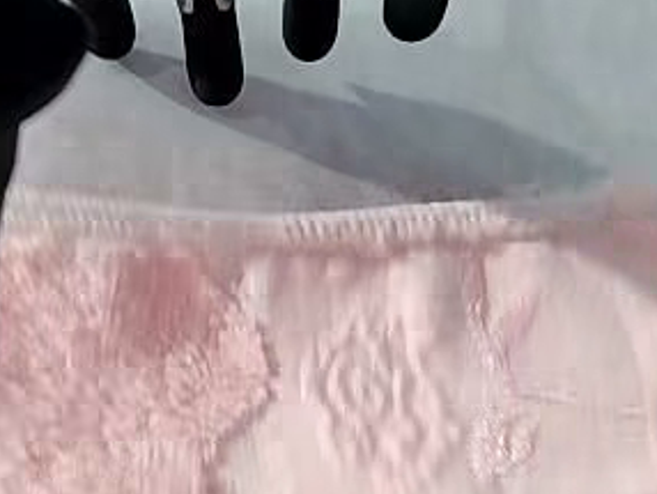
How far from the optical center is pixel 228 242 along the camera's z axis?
20.0cm

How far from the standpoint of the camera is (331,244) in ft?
0.696

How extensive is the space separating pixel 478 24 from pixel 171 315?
0.413 feet

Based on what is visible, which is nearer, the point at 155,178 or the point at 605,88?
the point at 155,178

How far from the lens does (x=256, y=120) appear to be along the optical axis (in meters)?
0.199

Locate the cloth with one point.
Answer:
[421, 414]

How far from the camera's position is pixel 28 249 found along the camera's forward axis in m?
0.178

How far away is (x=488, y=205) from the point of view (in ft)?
0.763

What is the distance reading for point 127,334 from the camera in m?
0.190

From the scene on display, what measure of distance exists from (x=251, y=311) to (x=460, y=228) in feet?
0.232

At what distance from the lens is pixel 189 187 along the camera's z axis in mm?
195

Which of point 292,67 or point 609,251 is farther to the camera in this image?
point 609,251

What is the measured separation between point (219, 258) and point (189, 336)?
23 millimetres

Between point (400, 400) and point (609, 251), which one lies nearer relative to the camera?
point (400, 400)

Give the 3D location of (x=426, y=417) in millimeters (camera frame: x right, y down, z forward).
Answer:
(27, 48, 211)

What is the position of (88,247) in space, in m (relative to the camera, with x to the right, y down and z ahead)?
(-0.063, 0.000, 0.185)

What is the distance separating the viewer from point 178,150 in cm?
19.2

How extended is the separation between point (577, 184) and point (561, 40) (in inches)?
1.84
